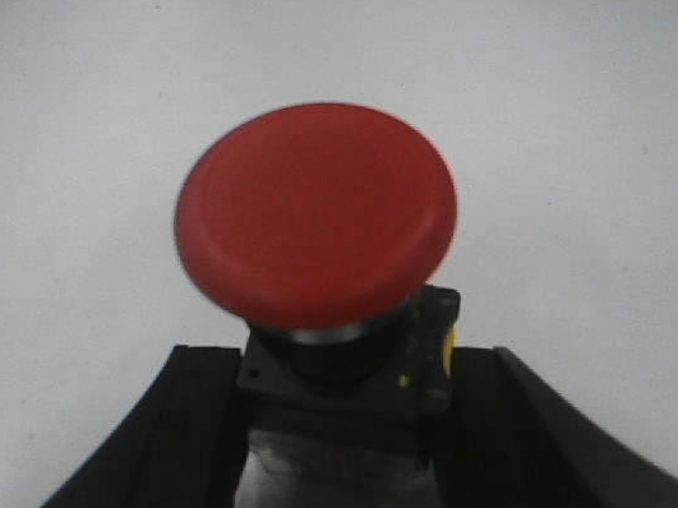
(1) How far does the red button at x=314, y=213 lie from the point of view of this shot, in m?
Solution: 0.081 metres or so.
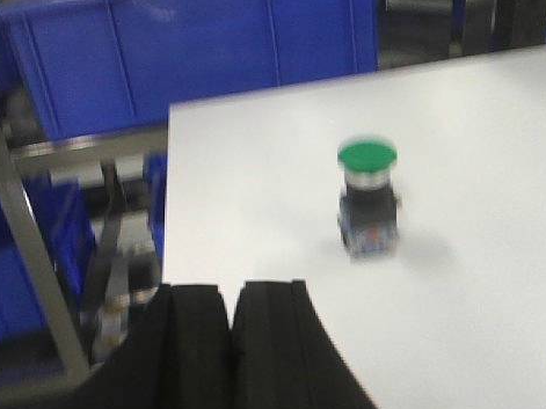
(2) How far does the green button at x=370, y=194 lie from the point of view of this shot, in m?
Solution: 0.375 metres or so.
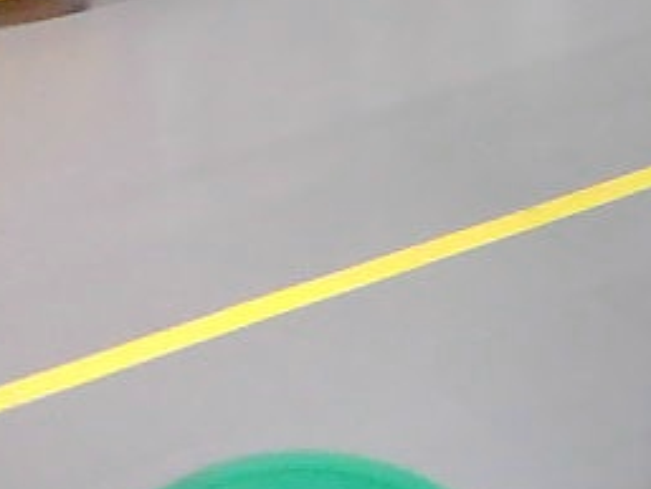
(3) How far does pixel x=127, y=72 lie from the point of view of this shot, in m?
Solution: 2.673 metres or so.
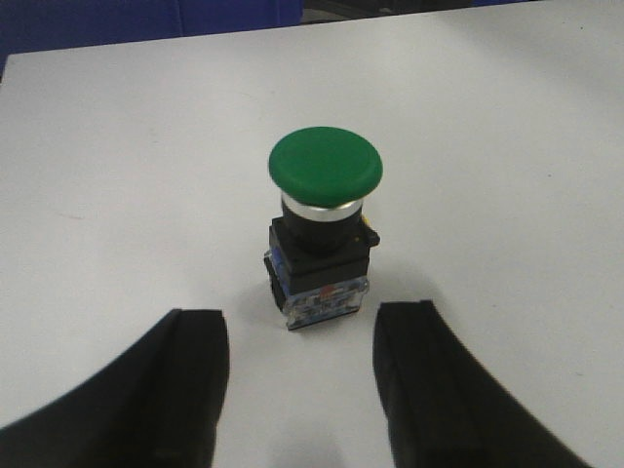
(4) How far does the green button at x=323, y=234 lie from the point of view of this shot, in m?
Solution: 0.164 metres or so.
